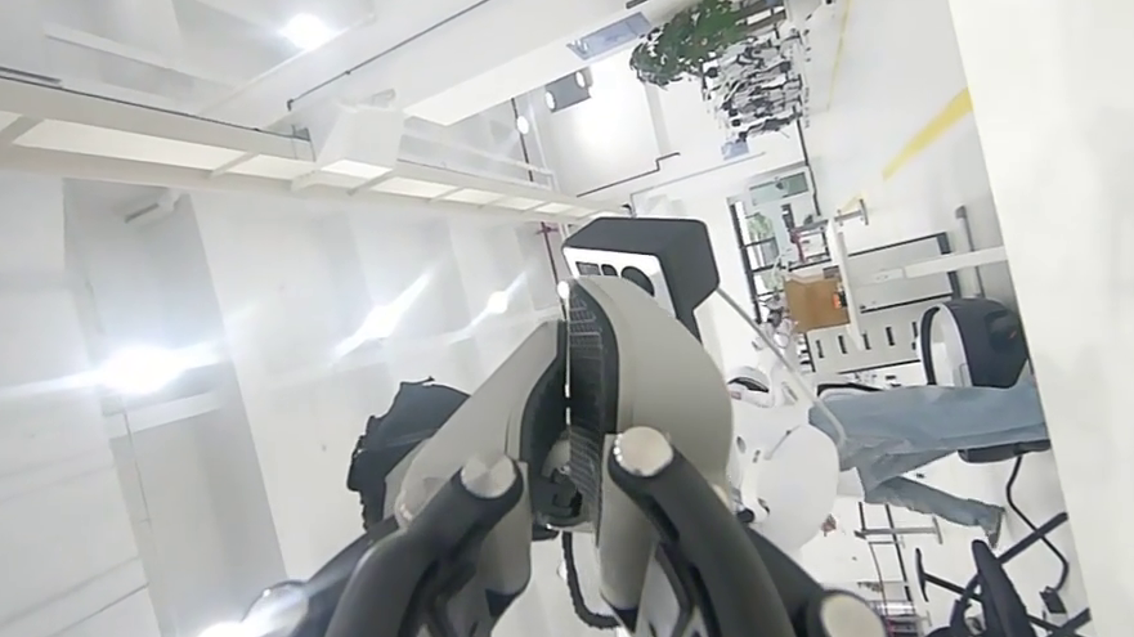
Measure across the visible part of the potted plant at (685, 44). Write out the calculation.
Actual size ≈ 108.9 cm
Edges: (641, 80), (735, 4)
Apparent size = √((735 - 641)² + (80 - 4)²) = 121 px
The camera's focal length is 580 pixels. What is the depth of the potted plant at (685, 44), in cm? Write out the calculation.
Distance = focal length · actual size / apparent size = 580 · 108.9 / 121 = 522.0 cm
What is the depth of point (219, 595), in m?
4.119
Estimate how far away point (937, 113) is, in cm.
289.8
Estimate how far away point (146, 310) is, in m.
4.367
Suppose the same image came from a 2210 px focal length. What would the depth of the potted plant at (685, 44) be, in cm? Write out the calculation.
Distance = focal length · actual size / apparent size = 2210 · 108.9 / 121 = 1989.0 cm
